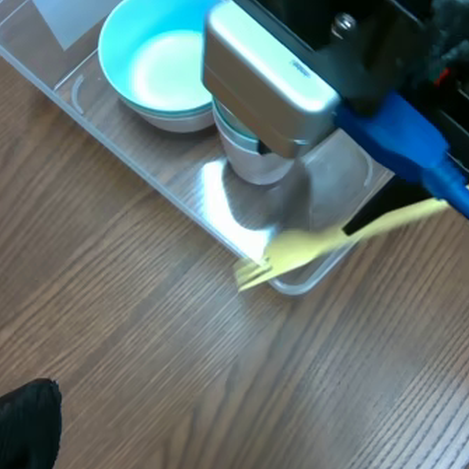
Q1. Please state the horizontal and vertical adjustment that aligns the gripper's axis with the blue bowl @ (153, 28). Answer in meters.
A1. 0.117 left, then 0.065 up

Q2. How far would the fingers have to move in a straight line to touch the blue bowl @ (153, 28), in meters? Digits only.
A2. 0.399

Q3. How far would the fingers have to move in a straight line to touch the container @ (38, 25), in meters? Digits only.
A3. 0.397

